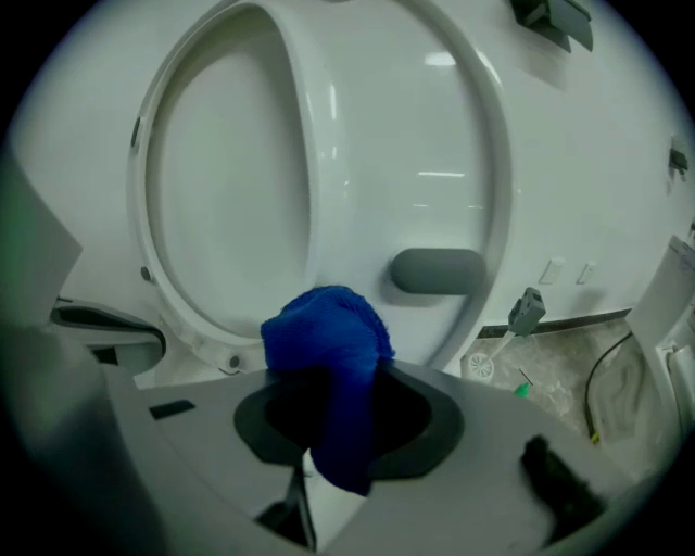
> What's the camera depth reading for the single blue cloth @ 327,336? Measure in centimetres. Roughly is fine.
9 cm
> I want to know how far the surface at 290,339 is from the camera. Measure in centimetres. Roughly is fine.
9 cm
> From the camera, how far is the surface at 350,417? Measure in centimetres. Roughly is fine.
8 cm
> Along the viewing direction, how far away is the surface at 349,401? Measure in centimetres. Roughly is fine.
8 cm
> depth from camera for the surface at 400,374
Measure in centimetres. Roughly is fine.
8 cm
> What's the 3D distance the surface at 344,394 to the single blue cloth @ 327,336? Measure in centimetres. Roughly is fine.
4 cm
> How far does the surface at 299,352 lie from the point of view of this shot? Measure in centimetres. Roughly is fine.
9 cm
